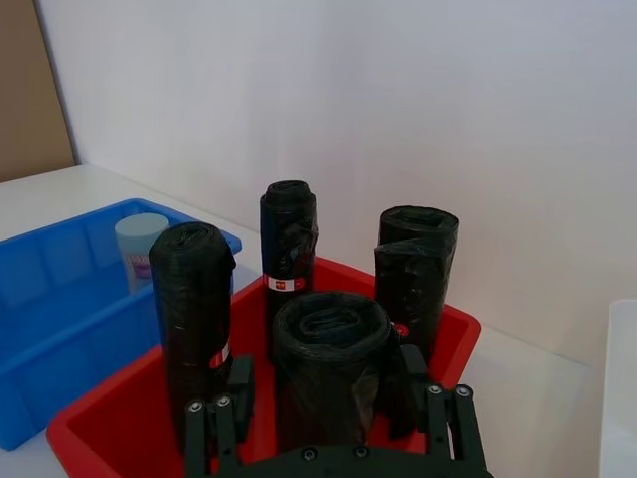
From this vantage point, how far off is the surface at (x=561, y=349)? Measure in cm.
36.4 cm
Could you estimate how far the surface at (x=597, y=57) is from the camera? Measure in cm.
27.5 cm
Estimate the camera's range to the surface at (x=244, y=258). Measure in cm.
50.2 cm
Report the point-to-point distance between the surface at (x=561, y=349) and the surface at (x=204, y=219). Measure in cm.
46.8 cm
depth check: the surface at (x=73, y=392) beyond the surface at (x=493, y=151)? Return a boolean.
false
